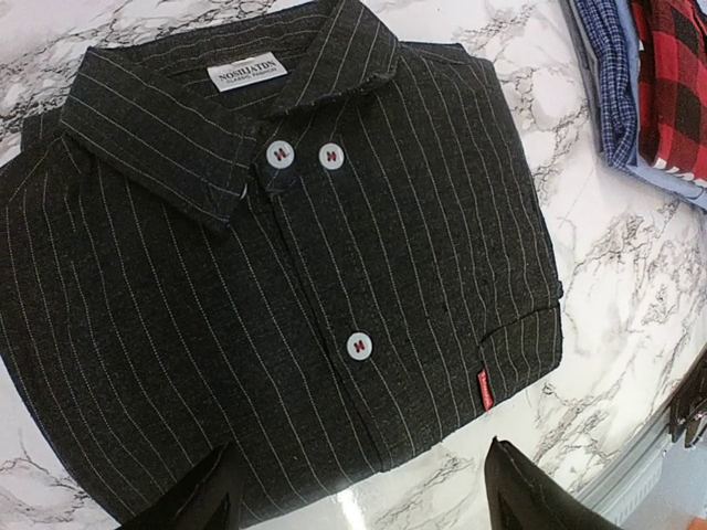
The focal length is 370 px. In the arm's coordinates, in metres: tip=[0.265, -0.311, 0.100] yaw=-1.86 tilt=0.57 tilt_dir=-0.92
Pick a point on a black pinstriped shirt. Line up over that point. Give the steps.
Black pinstriped shirt: at (192, 284)
Where the gripper would land: (317, 407)
Error right in the image ~ -0.046 m
Error up in the image ~ 0.051 m
Image right, in the arm's axes = (cos(yaw), sin(yaw)) = (cos(-1.86), sin(-1.86)) = (-0.285, -0.958)
Image up, in the arm's axes = (-sin(yaw), cos(yaw)) = (0.958, -0.285)
Move = error right * image right + error up * image up = -0.046 * (-0.285, -0.958) + 0.051 * (0.958, -0.285) = (0.062, 0.030) m
Target = tip + move = (0.265, -0.311) + (0.062, 0.030) = (0.327, -0.281) m
Distance to move = sqrt(0.062**2 + 0.030**2) = 0.069 m
Lined up already (within 0.02 m)? 0.069 >= 0.02, so no
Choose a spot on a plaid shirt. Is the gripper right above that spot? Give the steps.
Plaid shirt: at (668, 110)
Where the gripper would land: (317, 407)
Error right in the image ~ 0.266 m
Error up in the image ~ 0.177 m
Image right, in the arm's axes = (cos(yaw), sin(yaw)) = (cos(-1.86), sin(-1.86)) = (-0.285, -0.958)
Image up, in the arm's axes = (-sin(yaw), cos(yaw)) = (0.958, -0.285)
Move = error right * image right + error up * image up = 0.266 * (-0.285, -0.958) + 0.177 * (0.958, -0.285) = (0.094, -0.305) m
Target = tip + move = (0.265, -0.311) + (0.094, -0.305) = (0.359, -0.616) m
Distance to move = sqrt(0.094**2 + (-0.305)**2) = 0.319 m
Lined up (within 0.02 m)? 0.319 >= 0.02, so no
